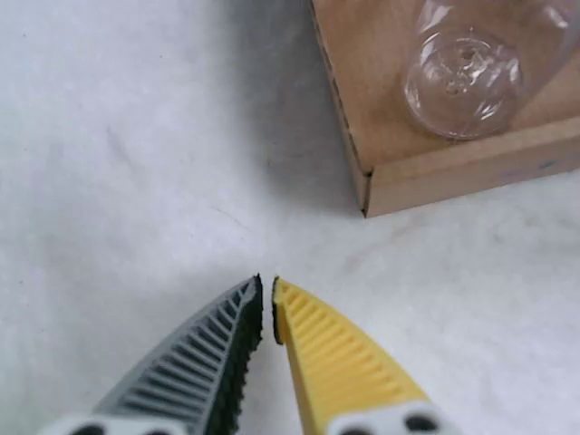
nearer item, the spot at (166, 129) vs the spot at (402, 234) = spot at (402, 234)
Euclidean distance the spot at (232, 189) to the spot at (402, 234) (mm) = 74
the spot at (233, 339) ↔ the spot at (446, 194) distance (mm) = 99
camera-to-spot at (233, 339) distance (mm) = 103
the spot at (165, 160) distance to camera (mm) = 187
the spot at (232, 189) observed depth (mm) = 179
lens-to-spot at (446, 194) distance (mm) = 156
